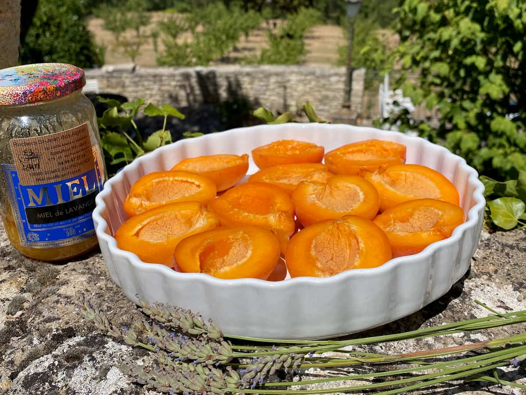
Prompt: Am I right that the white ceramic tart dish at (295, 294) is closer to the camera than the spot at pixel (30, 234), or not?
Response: yes

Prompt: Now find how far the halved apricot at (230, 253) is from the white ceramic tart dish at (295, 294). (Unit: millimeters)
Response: 57

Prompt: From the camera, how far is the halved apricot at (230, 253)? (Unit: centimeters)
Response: 46.0

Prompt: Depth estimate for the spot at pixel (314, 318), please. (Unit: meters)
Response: 0.432

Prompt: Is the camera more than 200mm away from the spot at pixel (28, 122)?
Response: yes

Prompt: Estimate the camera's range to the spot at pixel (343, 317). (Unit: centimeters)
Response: 43.5

